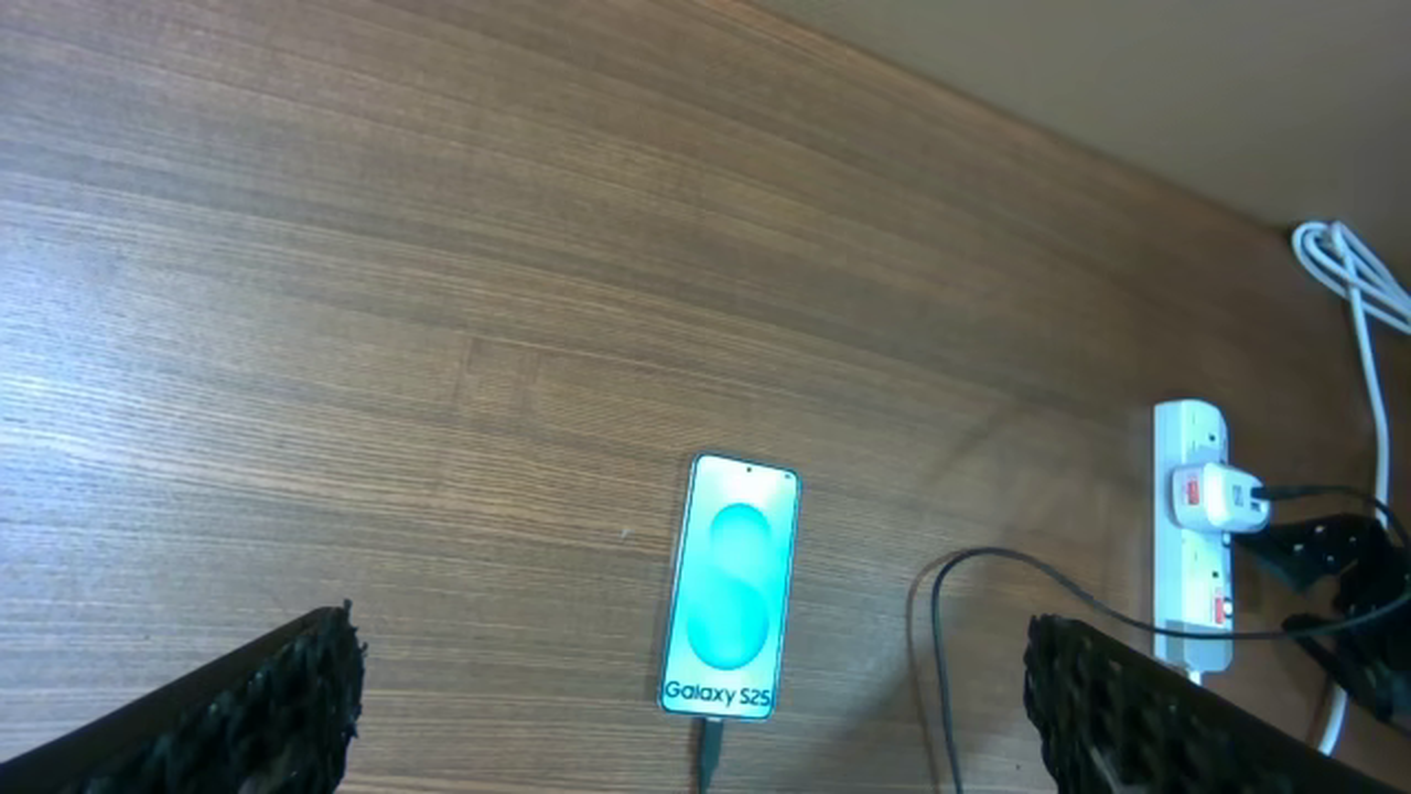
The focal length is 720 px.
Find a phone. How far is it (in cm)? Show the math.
Pixel: (722, 662)
Endpoints: (716, 715), (747, 461)
Size in pixels = √((747 − 716)² + (715 − 461)²) = 256 px
Physical size ≈ 14.5 cm
Depth = focal length × physical size ÷ size in pixels = 720 × 14.5 ÷ 256 = 40.8 cm
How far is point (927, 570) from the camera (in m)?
0.48
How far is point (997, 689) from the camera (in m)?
0.48
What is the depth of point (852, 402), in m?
0.48
